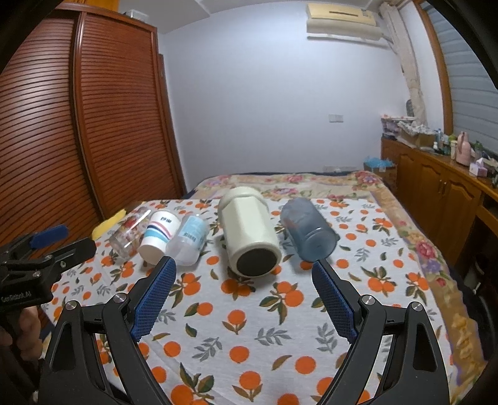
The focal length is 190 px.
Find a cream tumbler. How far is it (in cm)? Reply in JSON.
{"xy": [253, 249], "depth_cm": 22.6}
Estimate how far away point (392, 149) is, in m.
1.504
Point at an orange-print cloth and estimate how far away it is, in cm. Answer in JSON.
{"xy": [229, 339], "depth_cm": 17.3}
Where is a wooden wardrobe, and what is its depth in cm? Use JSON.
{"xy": [87, 137], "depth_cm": 61.9}
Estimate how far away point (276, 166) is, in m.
2.198
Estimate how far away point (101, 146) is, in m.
0.713
